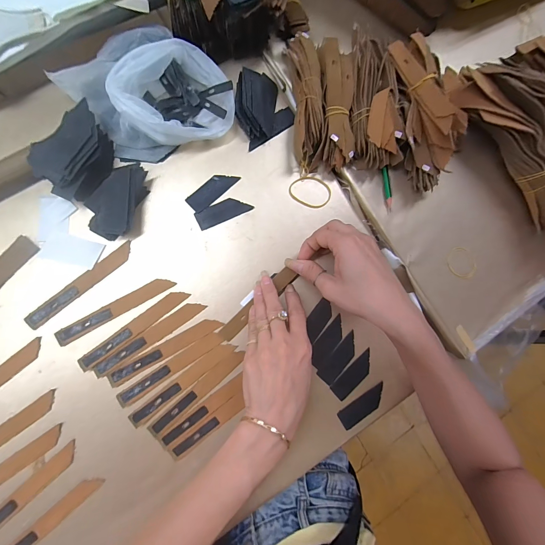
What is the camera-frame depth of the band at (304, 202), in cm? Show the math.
Edge pixels: (288, 191), (331, 191)
Physical span parallel to the image plane ≈ 5.3 cm
Apparent span = 331 - 288 = 43 px
Focal length ≈ 280 px
Distance from the camera = focal length * physical span / apparent span = 280 * 5.3 / 43 = 34.5 cm
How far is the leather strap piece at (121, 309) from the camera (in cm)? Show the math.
Edge pixels: (56, 340), (169, 280)
Physical span parallel to the image plane ≈ 13.7 cm
Apparent span = sqrt((169 - 56)^2 + (340 - 280)^2) = 128 px
Distance from the camera = focal length * physical span / apparent span = 280 * 13.7 / 128 = 30.0 cm
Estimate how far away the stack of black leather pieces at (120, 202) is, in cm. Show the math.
Edge pixels: (147, 172), (92, 232)
Physical span parallel to the image plane ≈ 8.6 cm
Apparent span = sqrt((147 - 92)^2 + (232 - 172)^2) = 81 px
Distance from the camera = focal length * physical span / apparent span = 280 * 8.6 / 81 = 29.7 cm
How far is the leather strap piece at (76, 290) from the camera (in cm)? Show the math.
Edge pixels: (27, 325), (130, 248)
Physical span parallel to the image plane ≈ 13.6 cm
Apparent span = sqrt((130 - 27)^2 + (325 - 248)^2) = 129 px
Distance from the camera = focal length * physical span / apparent span = 280 * 13.6 / 129 = 29.5 cm
